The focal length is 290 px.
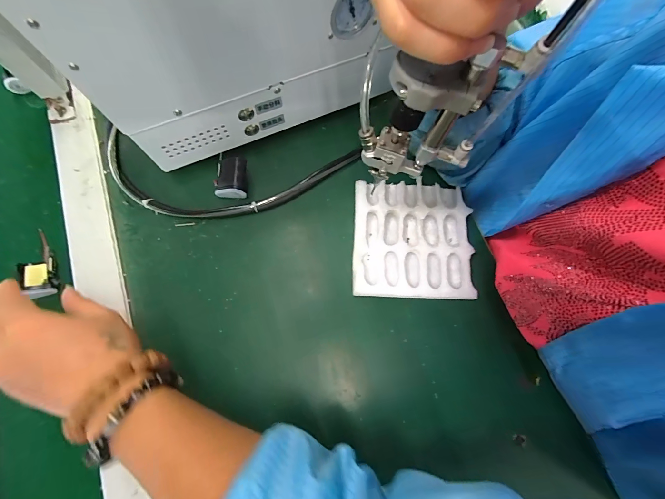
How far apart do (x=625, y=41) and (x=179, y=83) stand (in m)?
0.337

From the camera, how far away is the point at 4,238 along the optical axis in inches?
13.30

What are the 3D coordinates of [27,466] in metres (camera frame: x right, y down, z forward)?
(-0.314, 0.223, 0.301)

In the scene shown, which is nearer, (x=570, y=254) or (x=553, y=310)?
(x=553, y=310)

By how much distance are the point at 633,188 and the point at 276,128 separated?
33.2 cm

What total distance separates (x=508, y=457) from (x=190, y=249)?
0.387 metres

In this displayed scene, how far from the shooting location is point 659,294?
186 mm

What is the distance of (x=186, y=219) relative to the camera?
0.339 metres

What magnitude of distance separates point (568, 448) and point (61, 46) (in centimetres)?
51.1

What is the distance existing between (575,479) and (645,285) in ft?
0.597

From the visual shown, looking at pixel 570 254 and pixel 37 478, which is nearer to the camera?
pixel 570 254

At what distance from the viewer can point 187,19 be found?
0.684 ft

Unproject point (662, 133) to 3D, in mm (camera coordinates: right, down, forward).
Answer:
(196, -70, 175)

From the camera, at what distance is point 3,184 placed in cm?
36.1

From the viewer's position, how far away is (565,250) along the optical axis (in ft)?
0.845

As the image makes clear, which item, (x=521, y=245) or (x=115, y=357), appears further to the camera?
(x=521, y=245)

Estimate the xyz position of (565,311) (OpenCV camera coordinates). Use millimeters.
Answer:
(173, 46, 217)

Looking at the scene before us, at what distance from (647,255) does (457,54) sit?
176mm

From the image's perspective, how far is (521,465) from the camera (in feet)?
0.886

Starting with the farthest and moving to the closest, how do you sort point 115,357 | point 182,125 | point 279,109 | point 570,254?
point 279,109
point 182,125
point 570,254
point 115,357

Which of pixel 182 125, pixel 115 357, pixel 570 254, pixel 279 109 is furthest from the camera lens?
pixel 279 109

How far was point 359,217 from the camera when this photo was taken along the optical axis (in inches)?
13.11

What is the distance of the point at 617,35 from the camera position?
0.205 meters
